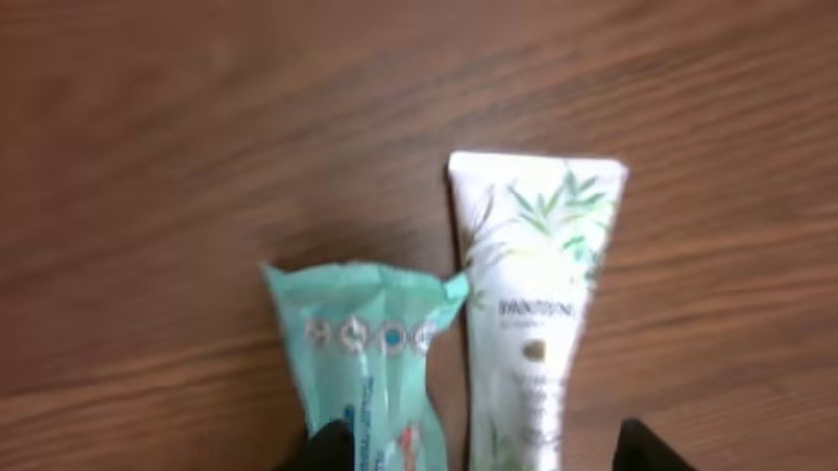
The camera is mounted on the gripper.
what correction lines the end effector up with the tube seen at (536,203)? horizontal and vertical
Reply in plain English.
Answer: 0.026 metres to the right and 0.007 metres up.
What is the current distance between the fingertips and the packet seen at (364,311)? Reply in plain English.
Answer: The fingertips are 0.108 metres from the packet seen at (364,311).
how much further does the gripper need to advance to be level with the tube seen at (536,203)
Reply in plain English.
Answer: Approx. 0.131 metres.
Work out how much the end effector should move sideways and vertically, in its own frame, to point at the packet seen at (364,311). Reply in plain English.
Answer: The sideways and vertical offset from the gripper's axis to the packet seen at (364,311) is 0.043 metres to the left and 0.026 metres down.
